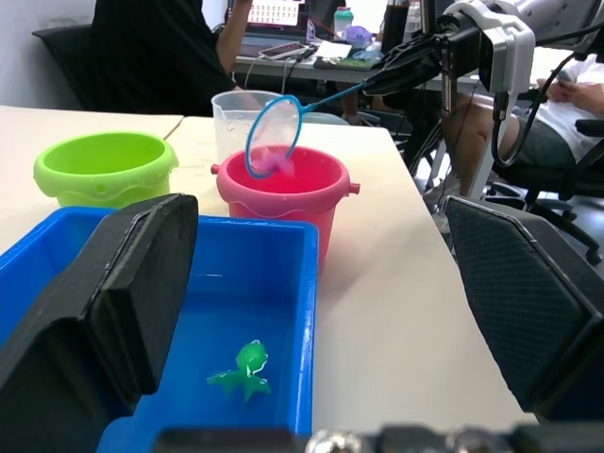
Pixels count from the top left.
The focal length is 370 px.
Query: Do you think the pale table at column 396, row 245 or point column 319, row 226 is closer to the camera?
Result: point column 319, row 226
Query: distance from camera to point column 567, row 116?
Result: 129.0 cm
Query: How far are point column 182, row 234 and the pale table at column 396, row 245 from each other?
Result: 31.3 cm
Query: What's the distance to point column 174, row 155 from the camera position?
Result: 33.5 cm
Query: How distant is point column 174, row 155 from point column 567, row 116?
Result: 145.9 cm
